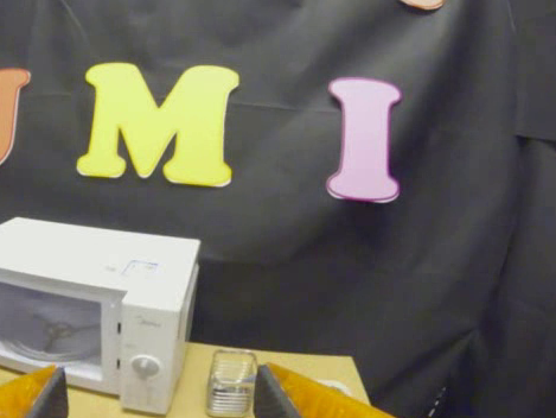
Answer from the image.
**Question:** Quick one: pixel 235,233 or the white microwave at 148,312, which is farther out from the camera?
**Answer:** pixel 235,233

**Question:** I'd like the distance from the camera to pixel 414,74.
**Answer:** approx. 0.78 meters

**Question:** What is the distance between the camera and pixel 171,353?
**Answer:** approx. 0.47 meters

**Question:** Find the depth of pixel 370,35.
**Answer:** approx. 0.78 meters

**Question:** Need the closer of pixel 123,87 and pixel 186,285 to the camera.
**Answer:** pixel 186,285

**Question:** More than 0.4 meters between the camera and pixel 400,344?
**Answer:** yes

